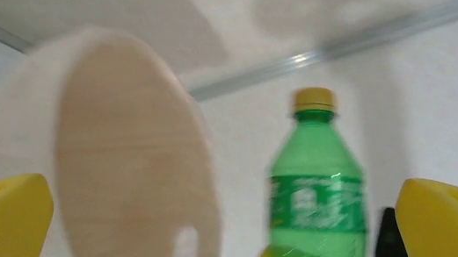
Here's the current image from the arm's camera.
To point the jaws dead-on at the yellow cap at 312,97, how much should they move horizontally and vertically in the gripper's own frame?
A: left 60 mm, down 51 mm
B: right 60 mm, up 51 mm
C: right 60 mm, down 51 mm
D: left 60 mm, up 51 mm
C
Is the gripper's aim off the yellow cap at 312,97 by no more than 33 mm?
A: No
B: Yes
A
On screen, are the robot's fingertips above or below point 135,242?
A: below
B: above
B
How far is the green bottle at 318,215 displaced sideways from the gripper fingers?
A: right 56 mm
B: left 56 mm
A
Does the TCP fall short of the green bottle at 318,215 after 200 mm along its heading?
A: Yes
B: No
B
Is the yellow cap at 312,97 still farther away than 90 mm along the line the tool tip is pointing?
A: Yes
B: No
A
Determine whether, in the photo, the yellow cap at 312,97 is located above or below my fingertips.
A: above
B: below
A
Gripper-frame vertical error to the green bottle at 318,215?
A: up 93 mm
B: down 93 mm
B
